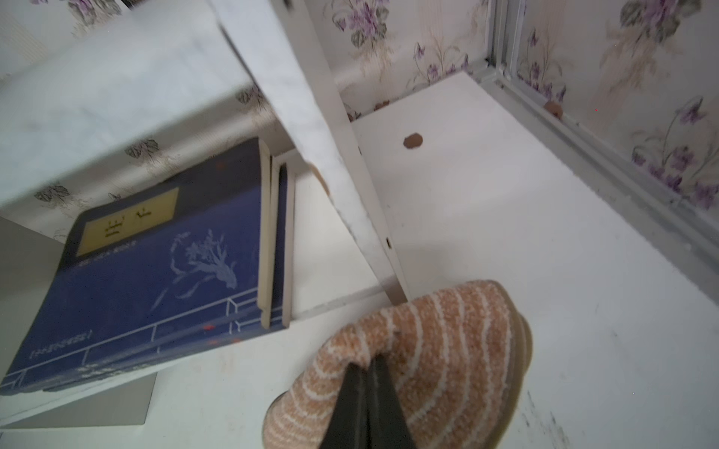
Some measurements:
Operator: How far from the camera would you say pixel (415,118) is?
Robot: roughly 16.3 inches
Operator: between pixel (112,320) and pixel (516,74) which is further from camera
Robot: pixel (516,74)
Operator: How far back is pixel (399,54) relative to pixel (498,251), as seen by the camera?
Robot: roughly 7.4 inches
Operator: Is it the case that pixel (244,18) lies farther from the camera than pixel (466,116)?
Robot: no
